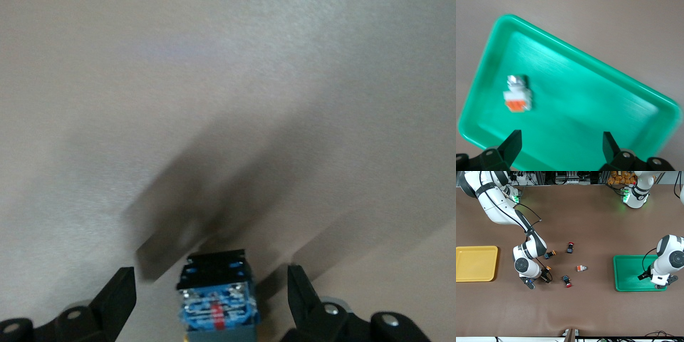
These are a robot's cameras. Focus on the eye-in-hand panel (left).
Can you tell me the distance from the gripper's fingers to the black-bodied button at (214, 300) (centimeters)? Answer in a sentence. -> The straight-line distance between the gripper tips and the black-bodied button at (214, 300) is 4.0 cm.
